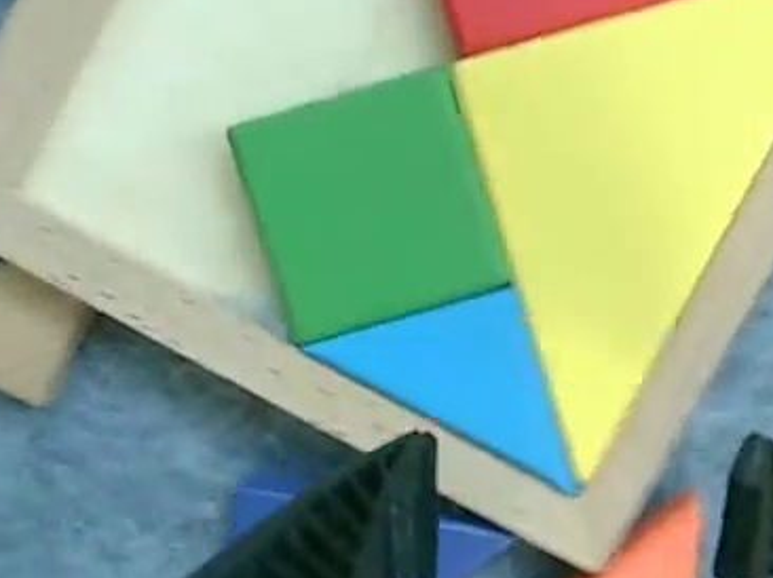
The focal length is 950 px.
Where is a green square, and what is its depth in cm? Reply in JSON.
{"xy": [376, 228], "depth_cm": 14.9}
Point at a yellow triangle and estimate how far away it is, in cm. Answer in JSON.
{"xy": [626, 129], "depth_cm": 14.9}
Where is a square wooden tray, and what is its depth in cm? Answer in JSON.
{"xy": [138, 20], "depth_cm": 15.3}
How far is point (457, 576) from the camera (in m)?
0.156
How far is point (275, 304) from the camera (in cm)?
15.5
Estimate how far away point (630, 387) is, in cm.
15.1
